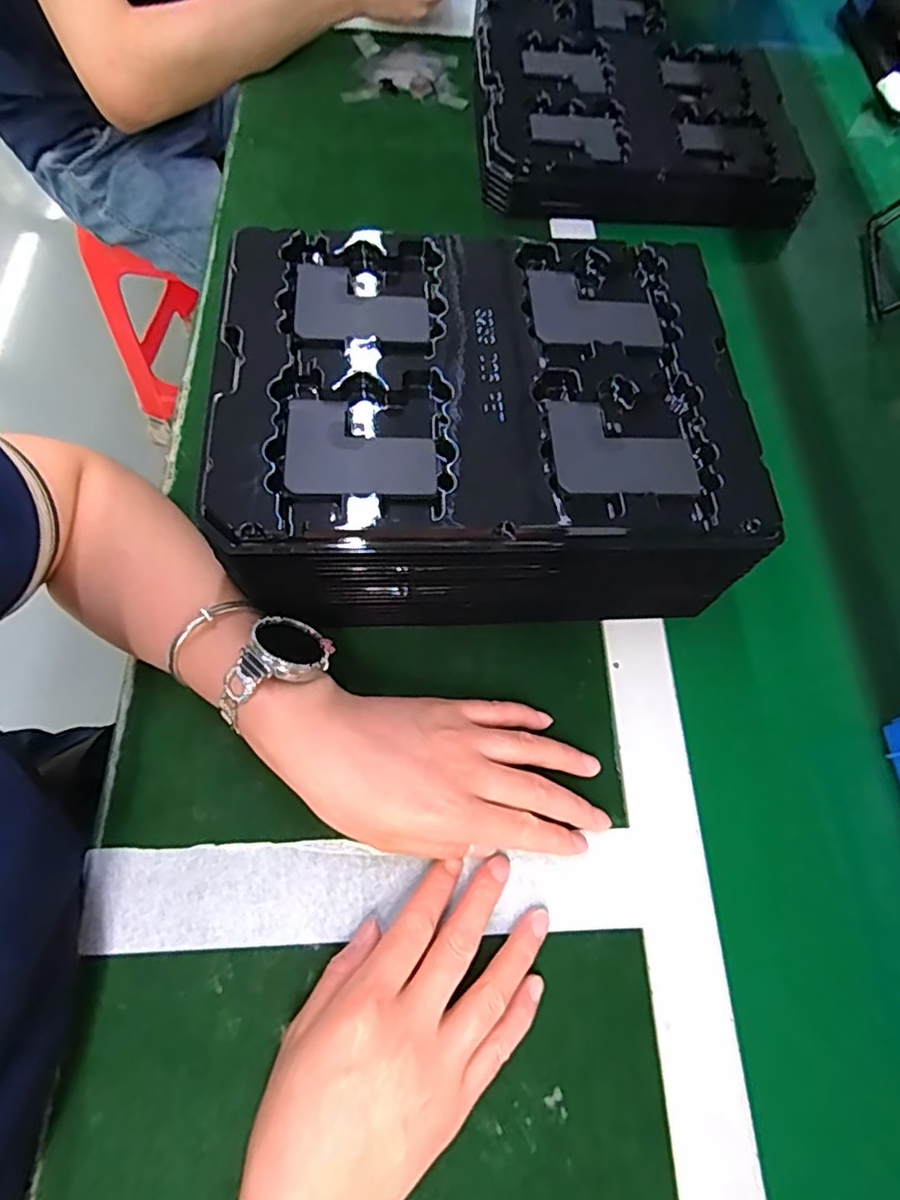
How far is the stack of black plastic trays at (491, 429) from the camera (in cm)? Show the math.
Edges: (199, 491), (776, 495)
Actual span ≈ 35.8 cm
Span in pixels = √((776 - 199)² + (495 - 491)²) = 577 px
Focal length ≈ 610 px
Distance from the camera = focal length · actual span / span in pixels = 610 · 35.8 / 577 = 37.8 cm
